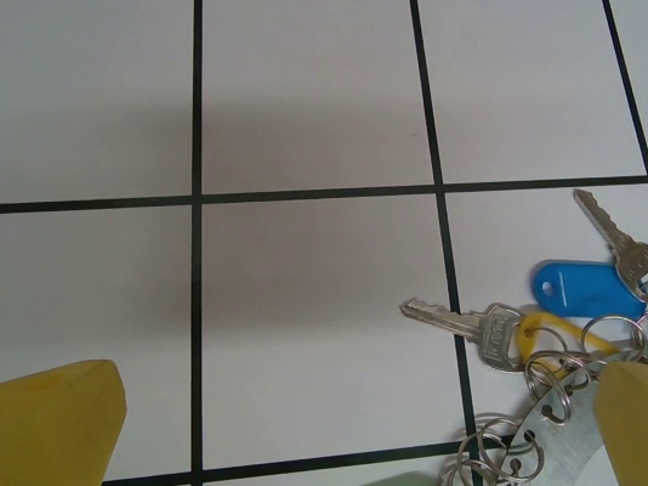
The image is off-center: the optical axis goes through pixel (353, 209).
Express the location of the silver key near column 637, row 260 relative to the camera as a 3D vector in cm, with the axes being x right, y down, z forward.
Answer:
(12.1, 2.2, 20.3)
Could you work out the 3D offset from the gripper's fingertips to the blue tag? Three numbers please, in cm, along the camera axes: x right, y down, z forward.
Answer:
(8.7, -0.2, 10.2)
